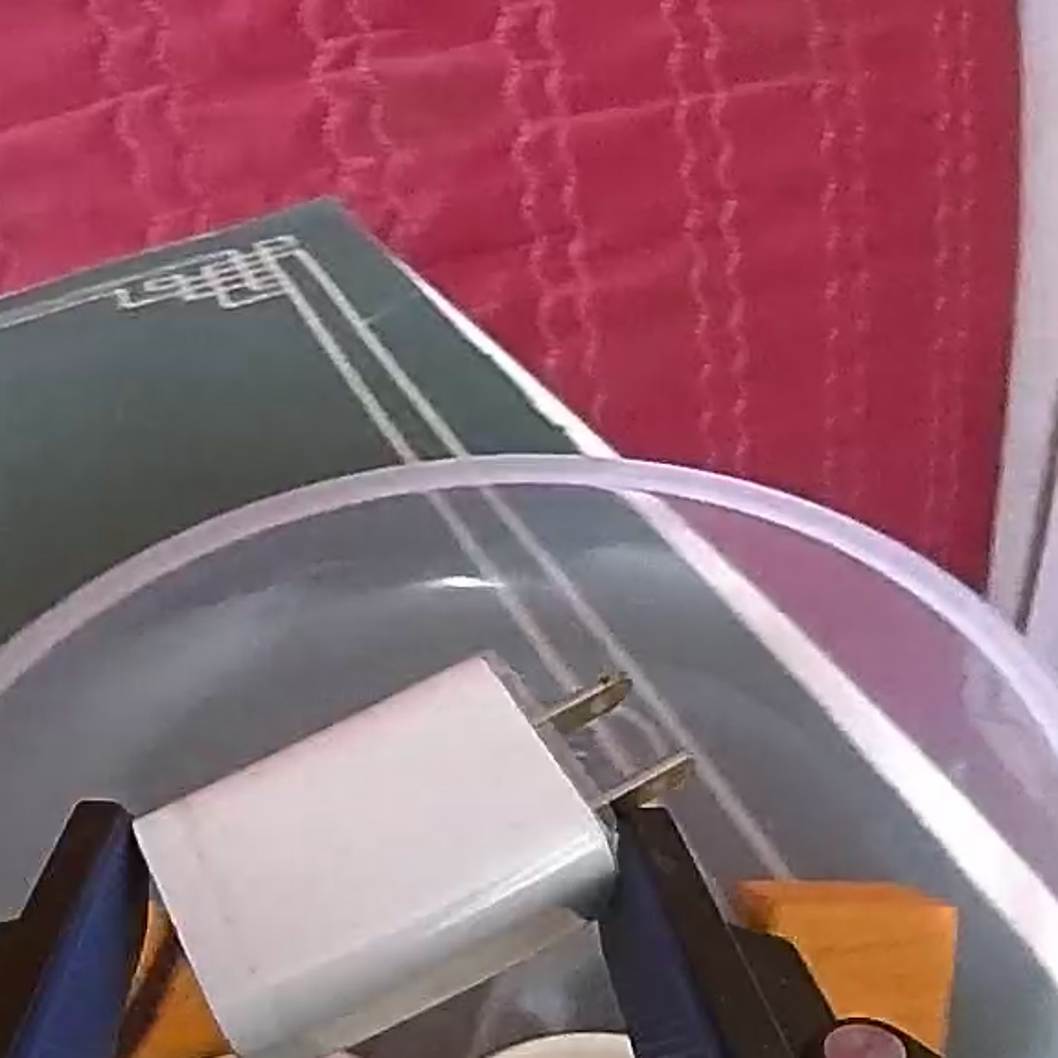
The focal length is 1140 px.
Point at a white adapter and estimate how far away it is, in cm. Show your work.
Position in the image: (418, 845)
Edges: (187, 960), (577, 769)
Size in pixels = √((577 - 187)² + (960 - 769)²) = 434 px
Physical size ≈ 4.3 cm
Distance from the camera = focal length · physical size / size in pixels = 1140 · 4.3 / 434 = 11.3 cm
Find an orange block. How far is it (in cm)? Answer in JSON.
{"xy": [878, 944], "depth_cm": 15.5}
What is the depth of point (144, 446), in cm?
38.0
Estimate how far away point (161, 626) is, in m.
0.252
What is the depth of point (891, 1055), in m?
0.073
